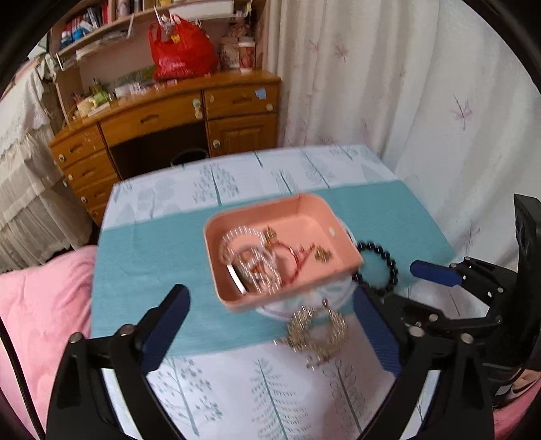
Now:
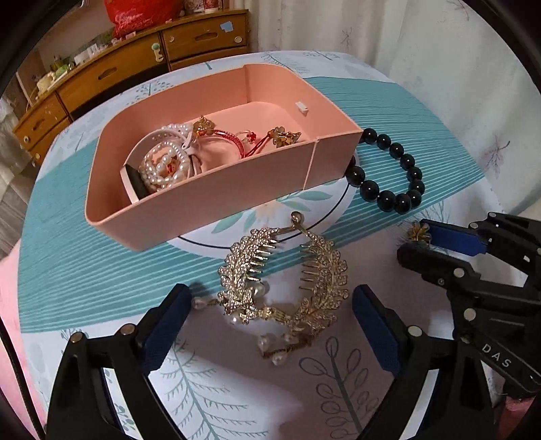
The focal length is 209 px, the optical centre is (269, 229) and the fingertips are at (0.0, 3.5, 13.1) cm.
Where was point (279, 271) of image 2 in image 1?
[316, 327]
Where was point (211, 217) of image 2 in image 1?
[281, 299]
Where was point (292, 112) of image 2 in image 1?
[326, 232]
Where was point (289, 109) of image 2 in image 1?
[323, 228]
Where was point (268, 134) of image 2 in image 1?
[310, 246]
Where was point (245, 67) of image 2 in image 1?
[299, 197]
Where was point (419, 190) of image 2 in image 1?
[393, 284]
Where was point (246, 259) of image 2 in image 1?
[300, 321]
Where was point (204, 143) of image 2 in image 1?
[272, 248]
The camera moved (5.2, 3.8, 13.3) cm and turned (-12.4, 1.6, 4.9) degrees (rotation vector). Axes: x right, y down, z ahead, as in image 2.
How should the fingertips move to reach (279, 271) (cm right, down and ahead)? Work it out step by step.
Match in image 1: (316, 327)
Lens distortion: too large to triangulate
Estimated depth ≈ 12.3 cm
Right of the camera = (x - centre x) · depth / focal length = (279 - 269) · 12.3 / 209 = 0.6 cm
Down from the camera = (y - centre y) · depth / focal length = (271 - 229) · 12.3 / 209 = 2.5 cm
Offset = (right, down, depth) - fingertips = (0.6, 2.5, 12.3) - (0.0, 3.5, 13.1) = (0.6, -1.0, -0.8) cm
Would closing now pinch that exact spot? maybe
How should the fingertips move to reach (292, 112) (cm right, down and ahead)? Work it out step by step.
Match in image 1: (326, 232)
Lens distortion: too large to triangulate
Estimated depth ≈ 17.5 cm
Right of the camera ≈ 2.2 cm
Down from the camera ≈ -11.1 cm
Offset = (right, down, depth) - fingertips = (2.2, -11.1, 17.5) - (0.0, 3.5, 13.1) = (2.2, -14.6, 4.4) cm
Would closing now pinch that exact spot? no
